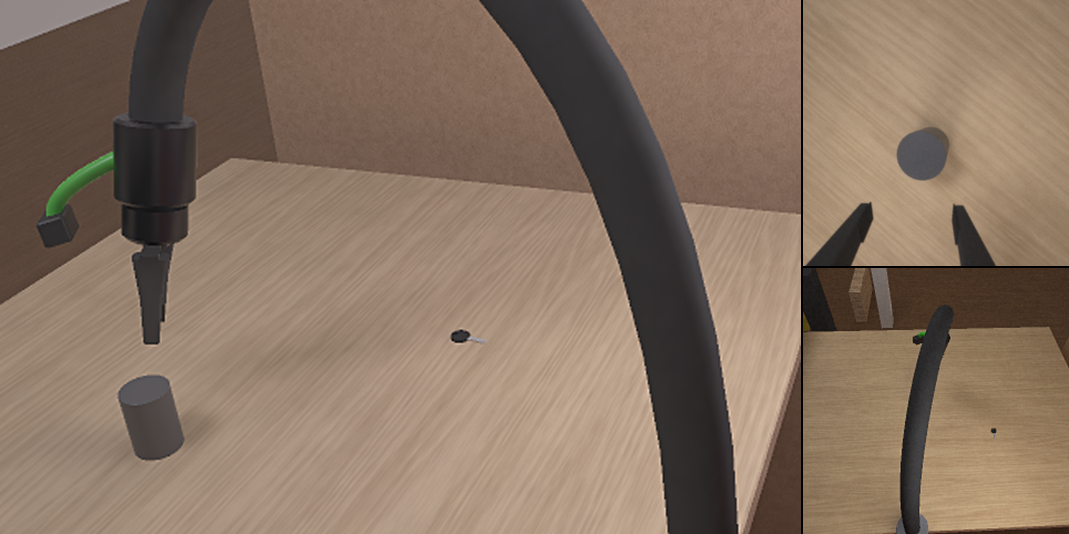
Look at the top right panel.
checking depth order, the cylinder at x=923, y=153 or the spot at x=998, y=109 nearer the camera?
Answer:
the cylinder at x=923, y=153
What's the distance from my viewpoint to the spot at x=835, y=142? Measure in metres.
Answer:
0.228 m
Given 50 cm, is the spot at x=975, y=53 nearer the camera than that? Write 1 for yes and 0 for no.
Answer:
1
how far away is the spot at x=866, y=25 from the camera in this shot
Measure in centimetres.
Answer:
20.7 cm
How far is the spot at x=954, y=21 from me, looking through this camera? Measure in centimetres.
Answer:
19.4 cm
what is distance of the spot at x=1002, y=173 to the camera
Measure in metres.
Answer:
0.204 m
